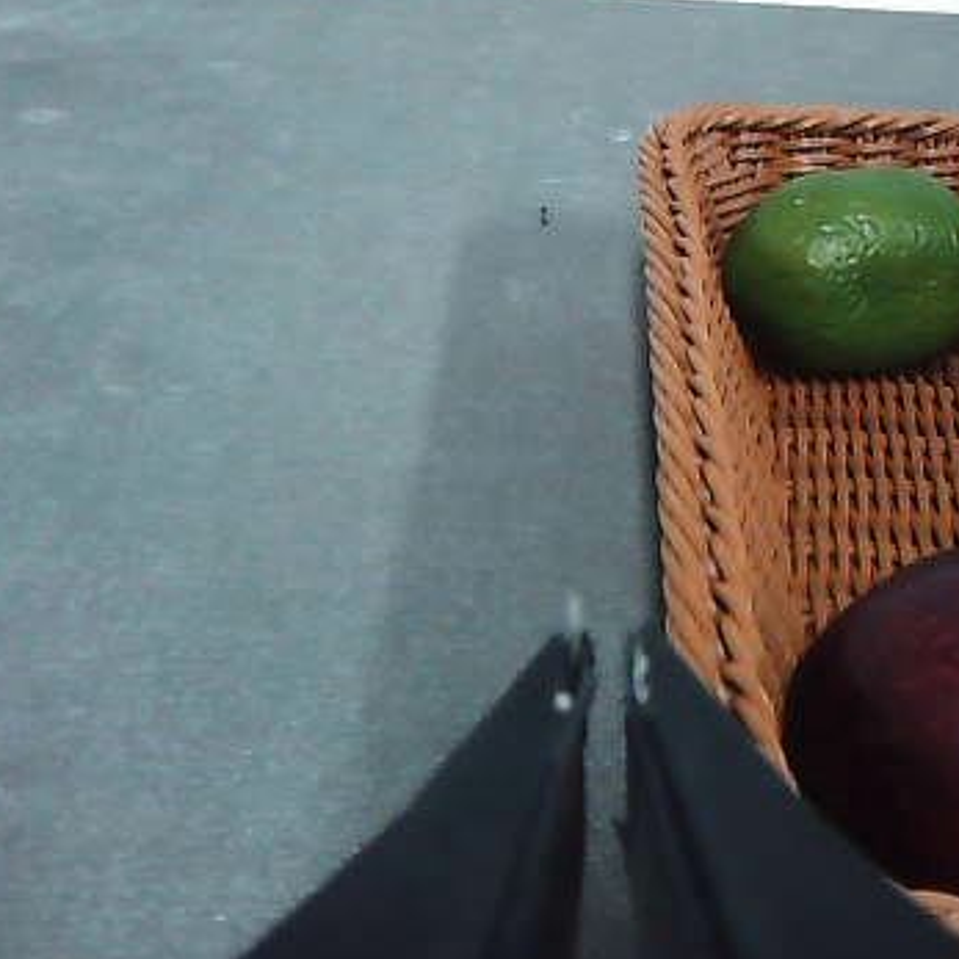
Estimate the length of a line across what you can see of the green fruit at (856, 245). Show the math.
True size ≈ 5.7 cm
Edge pixels: (856, 169), (856, 374)
Size in the image = 374 - 169 = 205 px
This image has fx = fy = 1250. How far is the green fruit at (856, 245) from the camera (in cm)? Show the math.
Distance = focal length · true size / size in the image = 1250 · 5.7 / 205 = 34.8 cm
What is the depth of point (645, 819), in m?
0.104
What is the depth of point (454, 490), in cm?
33.1
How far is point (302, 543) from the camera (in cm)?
31.0
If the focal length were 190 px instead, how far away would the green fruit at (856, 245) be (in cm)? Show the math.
Distance = focal length · true size / size in the image = 190 · 5.7 / 205 = 5.3 cm
